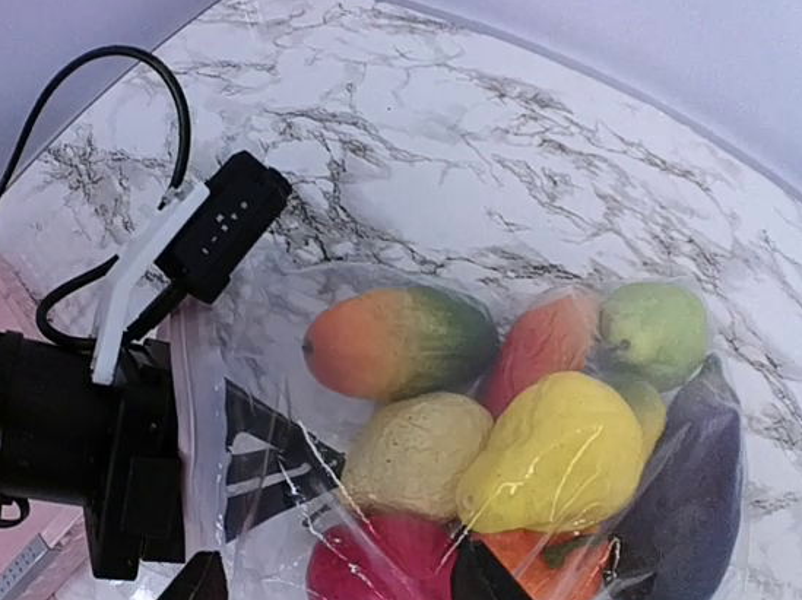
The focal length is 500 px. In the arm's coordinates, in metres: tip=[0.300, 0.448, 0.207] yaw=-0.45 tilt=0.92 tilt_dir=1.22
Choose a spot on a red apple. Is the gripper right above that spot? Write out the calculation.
Red apple: pixel (383, 587)
Spot straight below the gripper: (368, 556)
Error right in the picture ≈ 0.007 m
Error up in the picture ≈ -0.014 m
Picture right, in the arm's axes = (cos(yaw), sin(yaw)) = (cos(-0.45), sin(-0.45)) = (0.900, -0.435)
Picture up, in the arm's axes = (-sin(yaw), cos(yaw)) = (0.435, 0.900)
Move = error right × picture right + error up × picture up = 0.007 × (0.900, -0.435) + (-0.014) × (0.435, 0.900) = (0.000, -0.016) m
Goal = tip + move = (0.300, 0.448) + (0.000, -0.016) = (0.300, 0.432) m
Length of the move = √(0.000² + (-0.016)²) = 0.016 m
Lined up (within 0.02 m)? 0.016 < 0.02, so yes
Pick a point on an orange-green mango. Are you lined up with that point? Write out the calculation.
Orange-green mango: pixel (398, 342)
Spot straight below the gripper: (368, 556)
Error right in the picture ≈ 0.018 m
Error up in the picture ≈ 0.099 m
Picture right, in the arm's axes = (cos(yaw), sin(yaw)) = (cos(-0.45), sin(-0.45)) = (0.900, -0.435)
Picture up, in the arm's axes = (-sin(yaw), cos(yaw)) = (0.435, 0.900)
Move = error right × picture right + error up × picture up = 0.018 × (0.900, -0.435) + 0.099 × (0.435, 0.900) = (0.059, 0.081) m
Goal = tip + move = (0.300, 0.448) + (0.059, 0.081) = (0.359, 0.529) m
Length of the move = √(0.059² + 0.081²) = 0.100 m
Lined up (within 0.02 m)? 0.100 ≥ 0.02, so no
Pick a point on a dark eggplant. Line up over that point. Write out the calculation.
Dark eggplant: pixel (682, 505)
Spot straight below the gripper: (368, 556)
Error right in the picture ≈ 0.149 m
Error up in the picture ≈ 0.006 m
Picture right, in the arm's axes = (cos(yaw), sin(yaw)) = (cos(-0.45), sin(-0.45)) = (0.900, -0.435)
Picture up, in the arm's axes = (-sin(yaw), cos(yaw)) = (0.435, 0.900)
Move = error right × picture right + error up × picture up = 0.149 × (0.900, -0.435) + 0.006 × (0.435, 0.900) = (0.137, -0.059) m
Goal = tip + move = (0.300, 0.448) + (0.137, -0.059) = (0.437, 0.389) m
Length of the move = √(0.137² + (-0.059)²) = 0.149 m
Lined up before moving (within 0.02 m)? 0.149 ≥ 0.02, so no
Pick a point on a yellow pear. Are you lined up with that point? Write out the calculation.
Yellow pear: pixel (551, 456)
Spot straight below the gripper: (368, 556)
Error right in the picture ≈ 0.077 m
Error up in the picture ≈ 0.035 m
Picture right, in the arm's axes = (cos(yaw), sin(yaw)) = (cos(-0.45), sin(-0.45)) = (0.900, -0.435)
Picture up, in the arm's axes = (-sin(yaw), cos(yaw)) = (0.435, 0.900)
Move = error right × picture right + error up × picture up = 0.077 × (0.900, -0.435) + 0.035 × (0.435, 0.900) = (0.085, -0.002) m
Goal = tip + move = (0.300, 0.448) + (0.085, -0.002) = (0.385, 0.446) m
Length of the move = √(0.085² + (-0.002)²) = 0.085 m
Lined up (within 0.02 m)? 0.085 ≥ 0.02, so no
